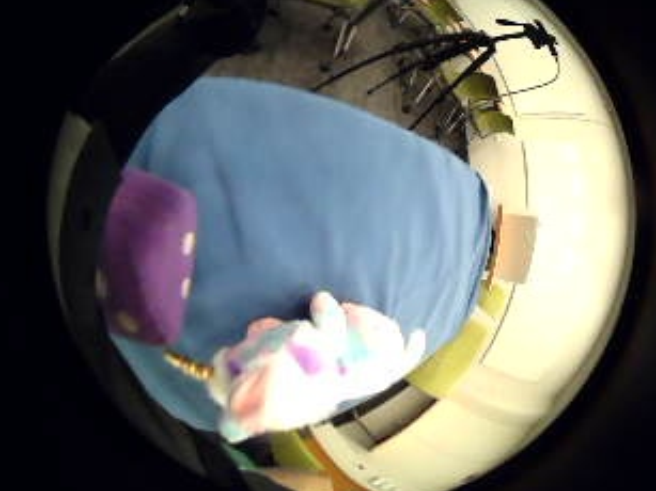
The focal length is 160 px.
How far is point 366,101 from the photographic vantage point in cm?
87.6

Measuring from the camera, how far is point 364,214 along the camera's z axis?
0.146m

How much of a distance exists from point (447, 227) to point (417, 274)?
99 mm

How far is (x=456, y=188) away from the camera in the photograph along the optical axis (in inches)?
8.60

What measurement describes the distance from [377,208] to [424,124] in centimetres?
175.7

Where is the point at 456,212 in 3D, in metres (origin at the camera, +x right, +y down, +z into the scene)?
(0.223, -0.056, 0.226)

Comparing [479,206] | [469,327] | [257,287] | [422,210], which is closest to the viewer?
[257,287]

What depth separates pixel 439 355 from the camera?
645 millimetres

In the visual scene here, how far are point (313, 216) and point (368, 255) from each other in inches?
2.78

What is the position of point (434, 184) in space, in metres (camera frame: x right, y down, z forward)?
(0.149, -0.085, 0.187)

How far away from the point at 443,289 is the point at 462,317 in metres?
0.250

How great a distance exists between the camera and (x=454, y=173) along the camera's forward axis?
0.210m

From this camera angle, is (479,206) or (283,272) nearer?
(283,272)

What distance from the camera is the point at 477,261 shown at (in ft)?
1.071

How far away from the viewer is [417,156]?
16.3 cm

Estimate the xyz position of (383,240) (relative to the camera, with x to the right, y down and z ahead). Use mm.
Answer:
(58, -5, 164)

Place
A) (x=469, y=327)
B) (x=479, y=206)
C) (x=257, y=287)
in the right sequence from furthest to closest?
(x=469, y=327) → (x=479, y=206) → (x=257, y=287)

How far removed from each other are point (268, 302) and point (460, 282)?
378mm

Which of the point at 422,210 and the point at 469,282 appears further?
the point at 469,282

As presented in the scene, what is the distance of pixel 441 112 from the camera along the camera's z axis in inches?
47.78

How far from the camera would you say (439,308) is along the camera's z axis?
0.255 meters

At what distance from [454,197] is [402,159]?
14.6 centimetres

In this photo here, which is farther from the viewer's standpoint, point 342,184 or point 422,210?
point 422,210
